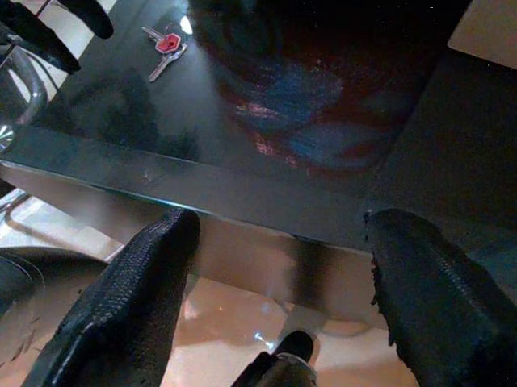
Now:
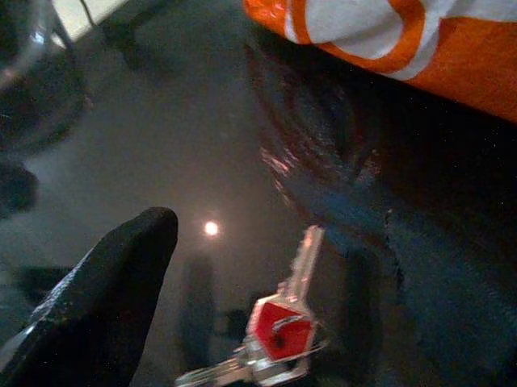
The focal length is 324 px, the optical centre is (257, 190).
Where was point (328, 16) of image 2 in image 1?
out of view
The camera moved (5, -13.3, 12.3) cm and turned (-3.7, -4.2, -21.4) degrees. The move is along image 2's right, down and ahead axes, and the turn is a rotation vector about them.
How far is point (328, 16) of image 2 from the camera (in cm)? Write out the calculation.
Match in image 1: out of view, so can't triangulate
Depth ≈ 13.0 cm
